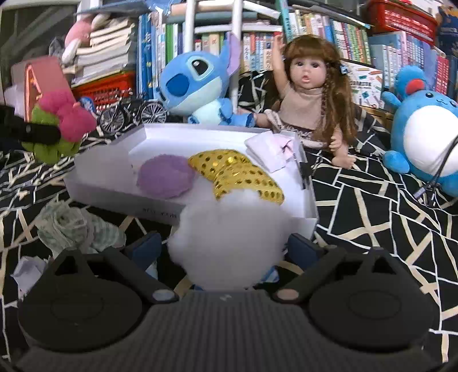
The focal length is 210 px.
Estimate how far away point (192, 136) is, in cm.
37.7
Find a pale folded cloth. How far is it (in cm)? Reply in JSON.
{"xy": [272, 148], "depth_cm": 27.8}
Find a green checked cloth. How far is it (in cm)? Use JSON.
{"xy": [74, 228], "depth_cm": 12.3}
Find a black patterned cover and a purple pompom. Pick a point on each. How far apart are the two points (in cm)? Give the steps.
Black patterned cover: pixel (371, 214), depth ≈ 21.7 cm
Purple pompom: pixel (166, 177), depth ≈ 23.1 cm
Gap across the image ≈ 25.0 cm
Depth gap = 23.1 - 21.7 = 1.4 cm
Total distance = √(gap across the image² + depth gap²) = √(25.0² + 1.4²) = 25.0 cm
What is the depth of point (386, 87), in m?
0.358
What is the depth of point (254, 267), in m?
0.114
